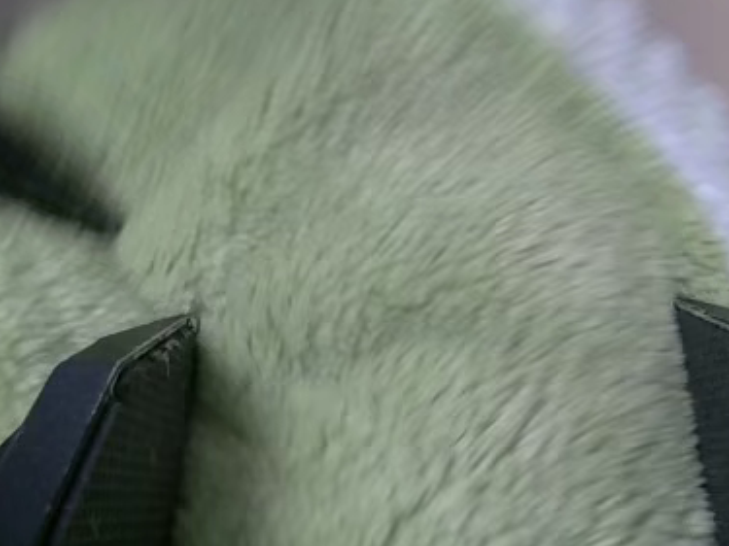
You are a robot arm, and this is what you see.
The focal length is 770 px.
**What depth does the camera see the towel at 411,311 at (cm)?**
9.4 centimeters

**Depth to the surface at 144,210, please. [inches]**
4.1 inches

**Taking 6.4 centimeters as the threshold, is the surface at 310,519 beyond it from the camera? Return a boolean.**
true

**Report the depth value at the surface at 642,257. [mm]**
96 millimeters

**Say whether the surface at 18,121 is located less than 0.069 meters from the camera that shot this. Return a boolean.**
false

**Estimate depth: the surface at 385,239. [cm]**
10.0 centimeters

